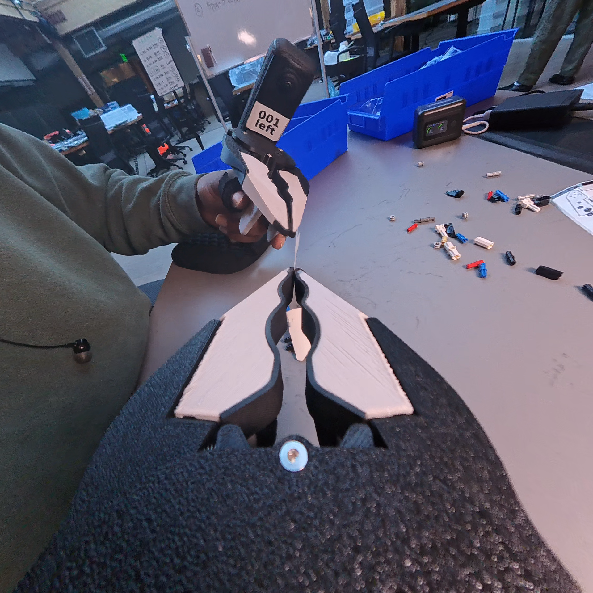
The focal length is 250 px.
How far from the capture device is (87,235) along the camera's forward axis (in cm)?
30.5

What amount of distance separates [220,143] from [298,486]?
632 mm

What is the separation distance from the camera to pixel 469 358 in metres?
0.190

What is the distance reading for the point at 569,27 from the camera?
3.024 meters

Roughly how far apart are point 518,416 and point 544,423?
1.2cm

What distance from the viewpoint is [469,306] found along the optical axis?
21.9 centimetres

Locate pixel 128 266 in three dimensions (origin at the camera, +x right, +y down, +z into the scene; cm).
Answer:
(-133.2, -23.7, 197.7)

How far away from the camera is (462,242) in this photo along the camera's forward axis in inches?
10.82

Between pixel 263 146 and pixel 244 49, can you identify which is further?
pixel 244 49

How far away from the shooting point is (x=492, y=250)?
0.255 metres

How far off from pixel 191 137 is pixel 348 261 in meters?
5.963

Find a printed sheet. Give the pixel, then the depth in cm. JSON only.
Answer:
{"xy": [577, 205], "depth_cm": 25.6}

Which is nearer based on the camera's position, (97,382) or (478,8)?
(97,382)

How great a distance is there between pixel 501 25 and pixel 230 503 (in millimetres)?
6679

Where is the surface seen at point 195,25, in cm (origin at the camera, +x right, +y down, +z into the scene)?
(-70.9, -191.4, 175.5)

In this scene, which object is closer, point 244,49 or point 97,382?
point 97,382

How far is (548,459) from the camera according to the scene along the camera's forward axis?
14.0 cm

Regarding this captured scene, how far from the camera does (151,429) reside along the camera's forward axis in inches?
2.37
